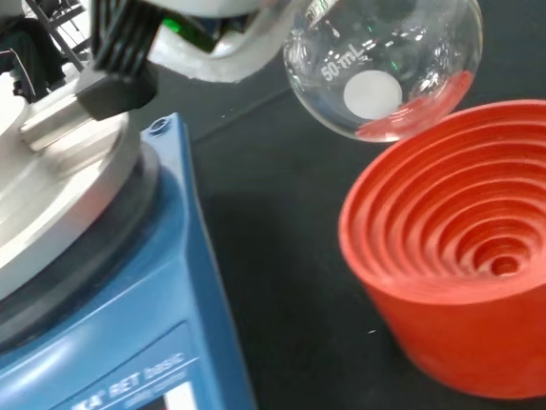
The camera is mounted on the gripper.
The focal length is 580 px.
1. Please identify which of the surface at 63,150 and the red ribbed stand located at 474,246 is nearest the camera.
The red ribbed stand located at 474,246.
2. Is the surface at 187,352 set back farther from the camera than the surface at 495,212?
No.
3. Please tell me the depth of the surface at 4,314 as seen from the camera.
226mm.
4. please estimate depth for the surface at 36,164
251mm.
